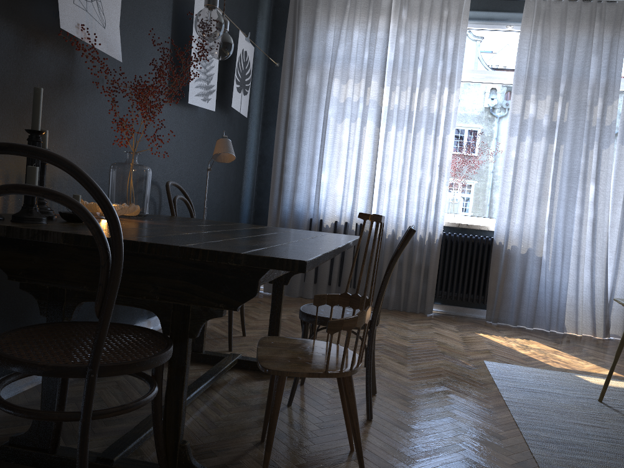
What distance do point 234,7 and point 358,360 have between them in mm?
3386

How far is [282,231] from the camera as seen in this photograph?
259 centimetres

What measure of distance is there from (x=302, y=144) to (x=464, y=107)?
1.56 m

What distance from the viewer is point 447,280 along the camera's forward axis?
5.04 m

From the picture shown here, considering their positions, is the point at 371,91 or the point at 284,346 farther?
the point at 371,91

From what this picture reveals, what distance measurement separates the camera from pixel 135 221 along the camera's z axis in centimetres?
221

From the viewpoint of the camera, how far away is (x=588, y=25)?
4608mm

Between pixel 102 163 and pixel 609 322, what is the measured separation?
4148mm

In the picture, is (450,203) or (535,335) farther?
(450,203)

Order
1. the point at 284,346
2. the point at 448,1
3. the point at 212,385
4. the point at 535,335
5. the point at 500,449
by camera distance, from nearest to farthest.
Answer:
the point at 284,346, the point at 500,449, the point at 212,385, the point at 535,335, the point at 448,1

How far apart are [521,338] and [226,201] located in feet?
8.48

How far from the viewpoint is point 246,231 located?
224 centimetres

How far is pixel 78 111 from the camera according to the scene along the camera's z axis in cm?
244

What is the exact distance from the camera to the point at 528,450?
6.95 feet

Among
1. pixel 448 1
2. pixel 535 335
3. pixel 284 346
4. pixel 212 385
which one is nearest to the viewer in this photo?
pixel 284 346

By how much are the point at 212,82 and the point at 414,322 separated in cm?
242

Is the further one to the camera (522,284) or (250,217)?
(250,217)

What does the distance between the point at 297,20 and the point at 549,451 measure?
4.15 meters

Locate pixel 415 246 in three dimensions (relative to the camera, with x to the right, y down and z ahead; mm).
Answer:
(917, 113, 4866)

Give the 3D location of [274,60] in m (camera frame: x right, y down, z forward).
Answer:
(-0.36, -1.65, 5.26)

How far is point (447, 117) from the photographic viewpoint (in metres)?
4.79

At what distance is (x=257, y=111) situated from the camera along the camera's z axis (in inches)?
202

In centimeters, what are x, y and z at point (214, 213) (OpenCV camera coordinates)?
(-76, -16, 430)
